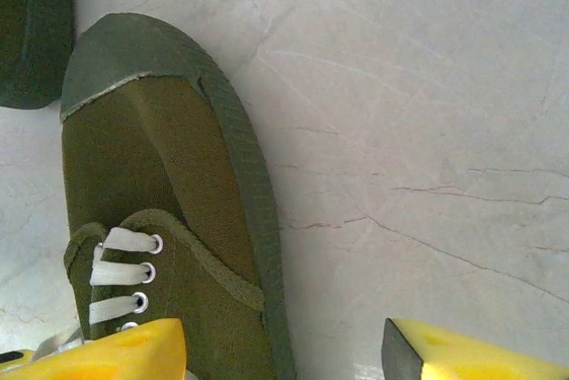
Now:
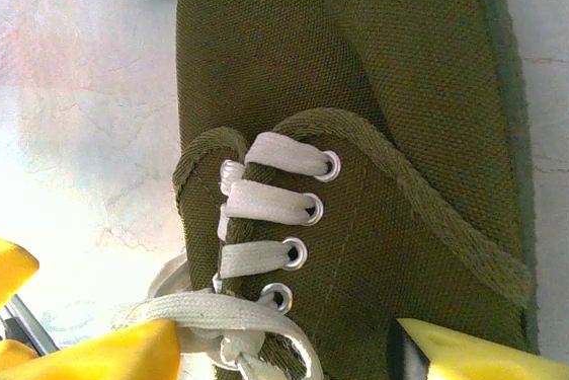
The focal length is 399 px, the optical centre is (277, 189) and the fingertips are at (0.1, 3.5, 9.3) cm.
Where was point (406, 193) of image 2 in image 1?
[196, 255]
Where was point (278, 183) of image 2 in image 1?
[125, 259]
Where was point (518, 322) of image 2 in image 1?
[259, 320]
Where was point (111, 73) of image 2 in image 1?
[0, 168]
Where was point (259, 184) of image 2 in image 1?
[112, 262]
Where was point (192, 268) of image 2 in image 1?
[84, 323]
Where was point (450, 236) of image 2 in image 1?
[218, 276]
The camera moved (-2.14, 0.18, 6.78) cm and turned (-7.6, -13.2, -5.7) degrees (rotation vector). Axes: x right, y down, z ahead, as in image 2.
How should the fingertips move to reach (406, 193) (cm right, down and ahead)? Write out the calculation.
Match in image 1: (196, 255)
Lens distortion: small
Corrected for the turn = (196, 255) rotated by (7.6, 13.2, 5.7) degrees = (286, 197)
Disparity in x = 286 - 406 = -120 px
Pixels from centre = 286 - 277 = 9 px
Depth = (focal length * move right - pixels from centre * move ahead) / disparity = (399 * (-2.14) - 9 * 6.78) / (-120) = (-853.86 - 61.02) / (-120) = -914.88 / (-120) = 7.6 cm
Right of the camera = (x - centre x) * depth / focal length = (406 - 277) * 7.6 / 399 = 2.5 cm
Down from the camera = (y - centre y) * depth / focal length = (193 - 189) * 7.6 / 399 = 0.1 cm
Offset = (right, down, depth) - fingertips = (2.5, 0.1, 7.6) - (0.1, 3.5, 9.3) = (2.4, -3.4, -1.7) cm
Is that point where the fingertips would close? no
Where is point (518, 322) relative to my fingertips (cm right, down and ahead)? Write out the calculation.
Match in image 1: (259, 320)
Lens distortion: small
Corrected for the turn = (259, 320) rotated by (7.6, 13.2, 5.7) degrees = (341, 267)
Disparity in x = 341 - 518 = -177 px
Pixels from centre = 341 - 277 = 64 px
Depth = (focal length * move right - pixels from centre * move ahead) / disparity = (399 * (-2.14) - 64 * 6.78) / (-177) = (-853.86 - 433.92) / (-177) = -1287.78 / (-177) = 7.3 cm
Right of the camera = (x - centre x) * depth / focal length = (518 - 277) * 7.3 / 399 = 4.4 cm
Down from the camera = (y - centre y) * depth / focal length = (322 - 189) * 7.3 / 399 = 2.4 cm
Offset = (right, down, depth) - fingertips = (4.4, 2.4, 7.3) - (0.1, 3.5, 9.3) = (4.3, -1.1, -2.0) cm
Is that point where the fingertips would close? maybe
